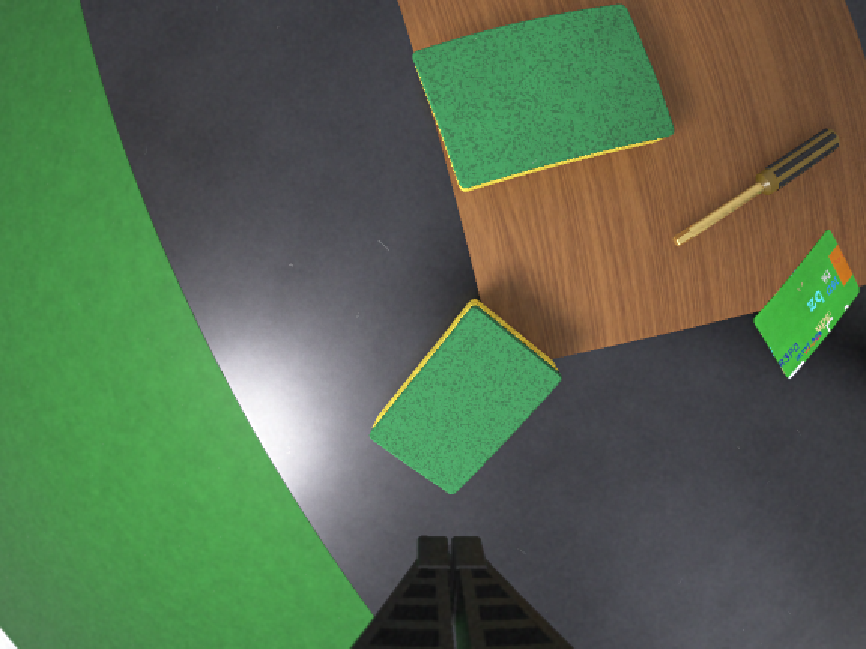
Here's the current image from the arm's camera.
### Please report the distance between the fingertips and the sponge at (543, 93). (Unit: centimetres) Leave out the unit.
19.5

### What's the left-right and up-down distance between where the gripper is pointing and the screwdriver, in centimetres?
right by 18.4, up by 14.7

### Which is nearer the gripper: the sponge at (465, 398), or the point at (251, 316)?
sponge at (465, 398)

